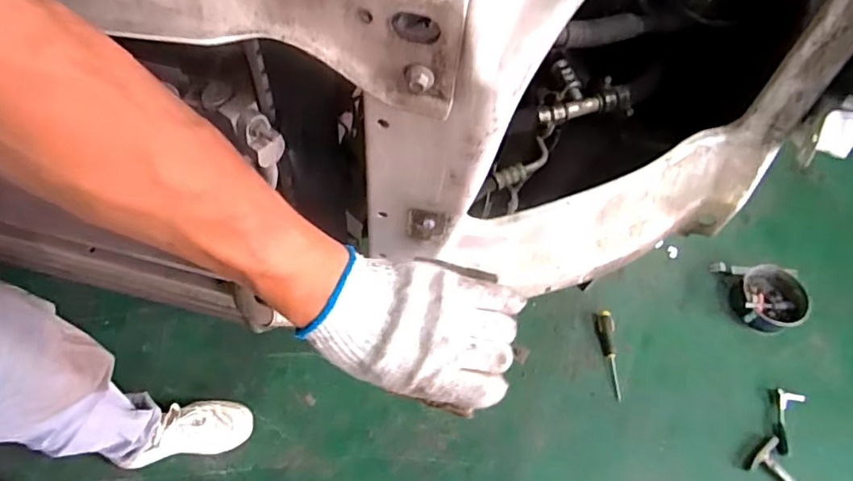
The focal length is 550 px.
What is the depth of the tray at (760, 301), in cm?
134.5
